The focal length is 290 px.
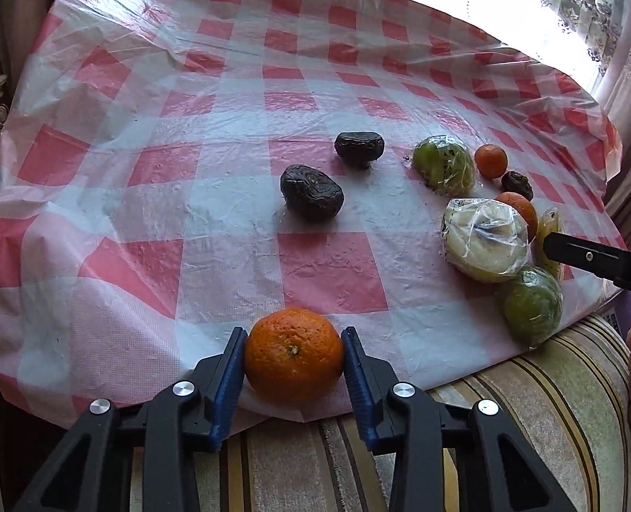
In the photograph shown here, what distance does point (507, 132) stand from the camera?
0.384m

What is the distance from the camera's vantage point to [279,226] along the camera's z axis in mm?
176

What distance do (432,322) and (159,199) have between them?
19.3 cm

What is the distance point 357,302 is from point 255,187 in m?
0.105

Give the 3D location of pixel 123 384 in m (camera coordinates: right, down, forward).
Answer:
(-0.074, 0.050, 0.084)

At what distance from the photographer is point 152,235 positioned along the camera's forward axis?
0.157 m

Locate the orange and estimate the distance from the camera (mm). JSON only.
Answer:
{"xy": [294, 355], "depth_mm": 99}

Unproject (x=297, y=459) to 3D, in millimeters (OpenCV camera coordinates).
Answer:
(-6, 87, 100)

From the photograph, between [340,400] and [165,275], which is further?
[165,275]

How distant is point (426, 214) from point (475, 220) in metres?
0.044

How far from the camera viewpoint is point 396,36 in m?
0.442

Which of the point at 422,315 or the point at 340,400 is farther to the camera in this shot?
the point at 422,315

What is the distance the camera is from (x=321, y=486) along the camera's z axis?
0.298 feet

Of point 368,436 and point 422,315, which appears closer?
point 368,436

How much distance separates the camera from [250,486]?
0.291 ft

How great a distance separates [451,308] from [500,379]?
56 millimetres

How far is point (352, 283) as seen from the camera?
159 mm

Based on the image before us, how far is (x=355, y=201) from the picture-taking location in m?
0.199
